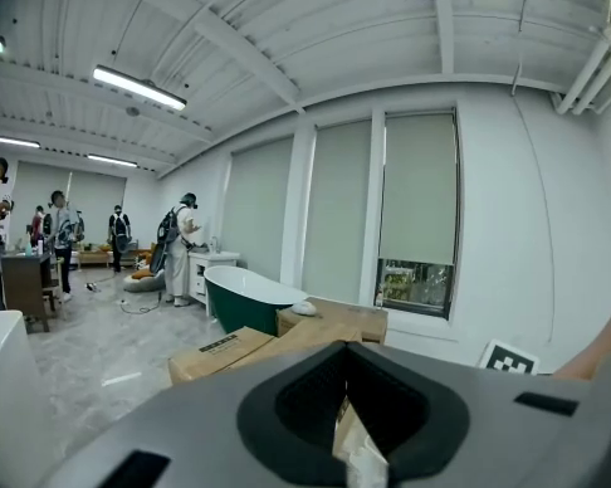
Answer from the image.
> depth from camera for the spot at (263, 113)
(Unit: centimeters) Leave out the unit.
235.1
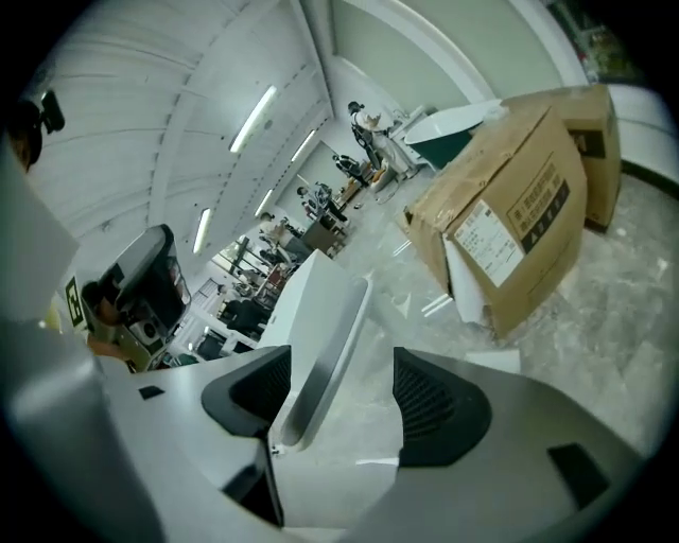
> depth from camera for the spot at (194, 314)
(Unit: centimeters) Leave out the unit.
290.5
